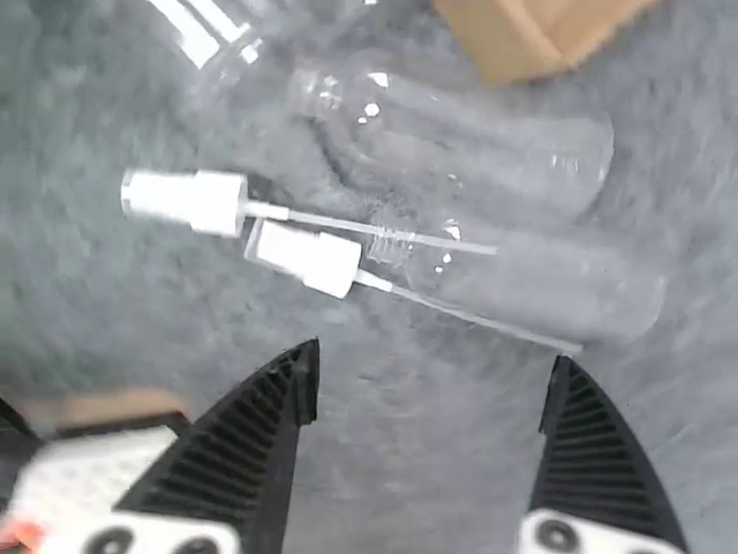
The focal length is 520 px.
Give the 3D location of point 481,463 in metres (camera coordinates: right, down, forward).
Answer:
(0.049, 0.089, 0.250)

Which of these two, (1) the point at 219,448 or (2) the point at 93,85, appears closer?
(1) the point at 219,448

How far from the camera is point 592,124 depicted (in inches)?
8.84

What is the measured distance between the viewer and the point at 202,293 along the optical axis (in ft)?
0.71

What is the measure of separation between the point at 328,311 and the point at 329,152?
6.7 cm

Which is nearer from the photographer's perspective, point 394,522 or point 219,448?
point 219,448

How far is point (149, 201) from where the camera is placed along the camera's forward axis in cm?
20.7

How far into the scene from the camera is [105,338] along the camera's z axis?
0.707 feet

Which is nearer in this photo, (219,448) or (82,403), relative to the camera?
(219,448)

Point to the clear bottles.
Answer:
(461,128)

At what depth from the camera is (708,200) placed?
23.3 cm

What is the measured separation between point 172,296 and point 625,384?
21.1 cm

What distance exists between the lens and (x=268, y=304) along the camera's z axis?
22.3 cm

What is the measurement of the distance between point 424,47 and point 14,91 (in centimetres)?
15.8

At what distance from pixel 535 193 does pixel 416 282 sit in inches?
2.56

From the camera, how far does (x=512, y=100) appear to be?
22.1 cm

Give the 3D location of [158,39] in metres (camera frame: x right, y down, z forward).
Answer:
(-0.084, -0.090, 0.198)

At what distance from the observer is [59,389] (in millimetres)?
218
